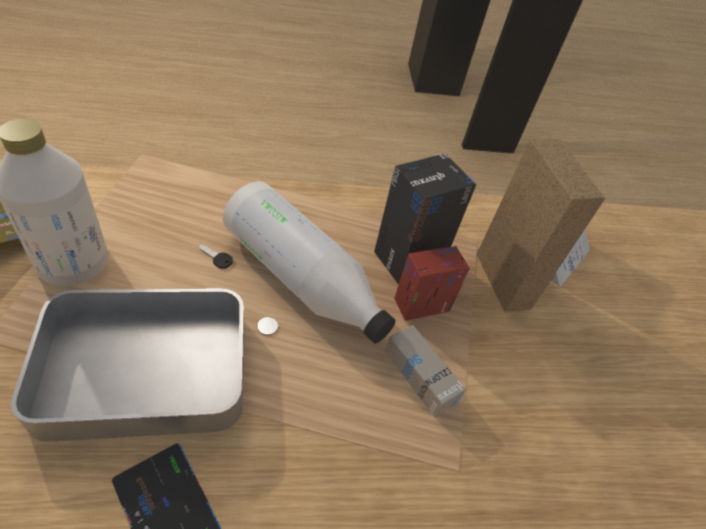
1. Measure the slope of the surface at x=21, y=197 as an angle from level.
Approximately 57°.
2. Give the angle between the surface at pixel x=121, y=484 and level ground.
Approximately 0°.
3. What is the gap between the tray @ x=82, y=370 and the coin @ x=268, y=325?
Approximately 1.3 cm.
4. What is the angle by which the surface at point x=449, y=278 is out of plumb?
Approximately 0°.
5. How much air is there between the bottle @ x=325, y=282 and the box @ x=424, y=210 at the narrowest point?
Approximately 4.7 cm.
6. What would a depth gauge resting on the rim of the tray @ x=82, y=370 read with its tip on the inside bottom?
Approximately 3.1 cm.
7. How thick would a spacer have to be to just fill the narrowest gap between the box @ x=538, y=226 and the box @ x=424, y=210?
Approximately 4.9 cm.
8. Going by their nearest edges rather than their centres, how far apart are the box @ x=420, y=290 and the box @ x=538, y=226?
Approximately 6.1 cm.
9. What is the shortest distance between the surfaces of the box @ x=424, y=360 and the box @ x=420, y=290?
Approximately 2.2 cm.
